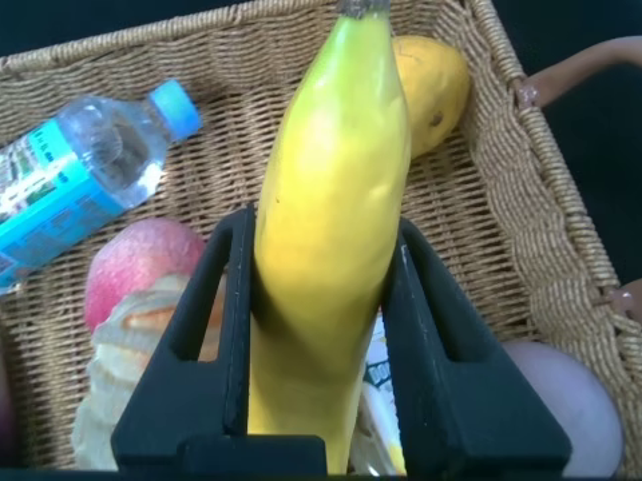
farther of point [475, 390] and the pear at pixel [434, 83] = pear at pixel [434, 83]
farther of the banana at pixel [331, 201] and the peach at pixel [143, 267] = peach
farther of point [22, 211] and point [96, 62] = point [96, 62]
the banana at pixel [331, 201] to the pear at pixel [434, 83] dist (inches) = 6.5
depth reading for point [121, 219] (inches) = 10.6
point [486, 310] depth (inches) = 10.3
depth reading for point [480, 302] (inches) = 10.3
